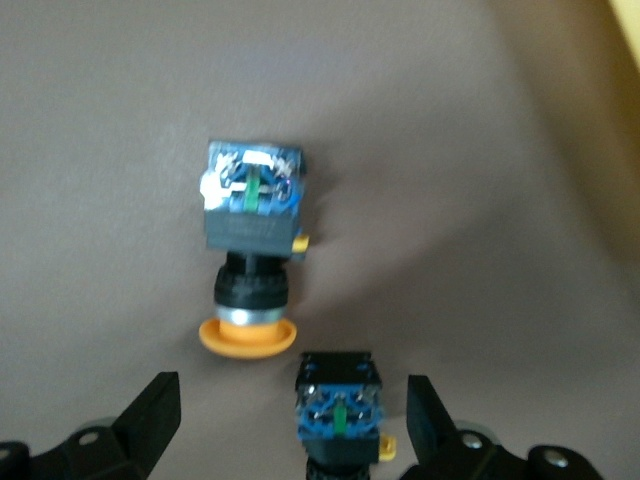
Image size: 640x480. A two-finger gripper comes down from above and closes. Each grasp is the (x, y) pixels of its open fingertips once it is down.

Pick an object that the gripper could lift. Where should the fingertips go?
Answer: [[191, 236], [333, 249]]

